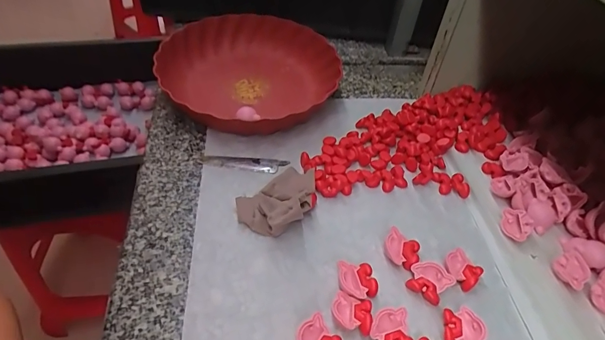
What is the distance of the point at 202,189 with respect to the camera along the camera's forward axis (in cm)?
41.0

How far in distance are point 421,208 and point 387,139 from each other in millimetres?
101

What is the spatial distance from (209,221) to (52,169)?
33.4 centimetres

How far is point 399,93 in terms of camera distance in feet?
1.875

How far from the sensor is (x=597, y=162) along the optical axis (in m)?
0.435

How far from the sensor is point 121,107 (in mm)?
856

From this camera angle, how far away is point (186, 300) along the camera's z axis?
32.4cm

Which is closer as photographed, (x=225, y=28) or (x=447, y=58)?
(x=447, y=58)

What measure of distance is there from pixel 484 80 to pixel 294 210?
347mm

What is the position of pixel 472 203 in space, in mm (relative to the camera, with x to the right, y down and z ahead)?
(193, 39, 426)

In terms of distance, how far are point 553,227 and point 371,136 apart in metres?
0.219

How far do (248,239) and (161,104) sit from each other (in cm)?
24.1

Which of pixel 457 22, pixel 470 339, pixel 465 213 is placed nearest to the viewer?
pixel 470 339

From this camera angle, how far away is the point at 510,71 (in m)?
0.511

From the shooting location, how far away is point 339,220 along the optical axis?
40.3 centimetres

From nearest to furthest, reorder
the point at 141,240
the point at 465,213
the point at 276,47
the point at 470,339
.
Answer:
the point at 470,339 < the point at 141,240 < the point at 465,213 < the point at 276,47

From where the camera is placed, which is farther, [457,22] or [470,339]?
[457,22]

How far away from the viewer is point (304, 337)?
298 mm

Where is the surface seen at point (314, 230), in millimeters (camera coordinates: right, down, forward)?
(12, 63, 390)

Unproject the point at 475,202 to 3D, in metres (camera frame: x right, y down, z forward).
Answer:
(0.197, 0.037, 0.426)

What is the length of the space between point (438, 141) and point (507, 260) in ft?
0.539

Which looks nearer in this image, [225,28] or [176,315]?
[176,315]

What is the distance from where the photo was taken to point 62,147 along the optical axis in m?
0.712
